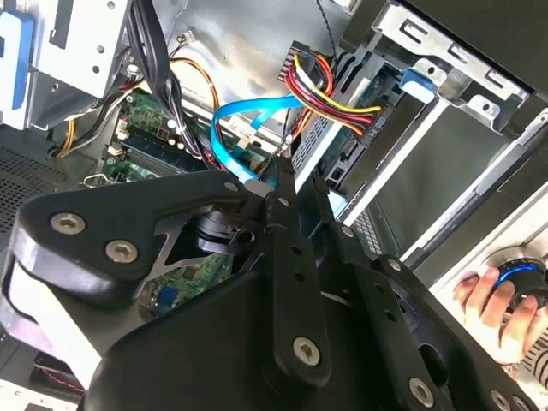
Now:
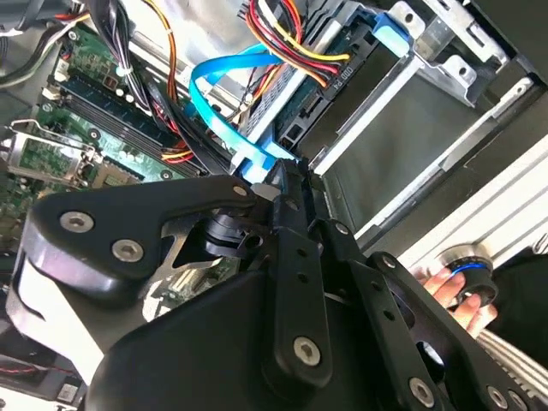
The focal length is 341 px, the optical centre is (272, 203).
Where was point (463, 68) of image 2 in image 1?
[486, 105]
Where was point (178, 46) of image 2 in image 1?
[220, 96]
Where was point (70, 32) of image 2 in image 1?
[128, 97]
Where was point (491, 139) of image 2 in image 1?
[521, 165]
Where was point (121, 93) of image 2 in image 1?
[173, 142]
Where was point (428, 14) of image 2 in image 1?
[448, 65]
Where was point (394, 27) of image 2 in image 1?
[418, 80]
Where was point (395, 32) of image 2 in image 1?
[419, 84]
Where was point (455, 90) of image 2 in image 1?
[482, 122]
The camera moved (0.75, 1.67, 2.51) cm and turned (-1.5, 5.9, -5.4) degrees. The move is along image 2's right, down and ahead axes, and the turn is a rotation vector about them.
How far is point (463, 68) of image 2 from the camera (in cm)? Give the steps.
In image 1: (486, 105)
Lens distortion: small
Corrected for the turn = (486, 105) rotated by (1.5, -5.9, 5.4) degrees = (449, 119)
Parallax in y = 119 − 68 = 51 px
Pixels from centre = 119 − 203 = -84 px
Depth = (focal length × move down − pixels from centre × move ahead) ÷ parallax = (341 × 1.67 − (-84) × 2.51) ÷ 51 = (569.47 − (-210.84)) ÷ 51 = 780.31 ÷ 51 = 15.3 cm
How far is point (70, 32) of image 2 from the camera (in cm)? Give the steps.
In image 1: (128, 97)
Lens distortion: small
Corrected for the turn = (128, 97) rotated by (1.5, -5.9, 5.4) degrees = (95, 66)
Parallax in y = 66 − 32 = 34 px
Pixels from centre = 66 − 203 = -137 px
Depth = (focal length × move down − pixels from centre × move ahead) ÷ parallax = (341 × 1.67 − (-137) × 2.51) ÷ 34 = (569.47 − (-343.87)) ÷ 34 = 913.34 ÷ 34 = 26.9 cm
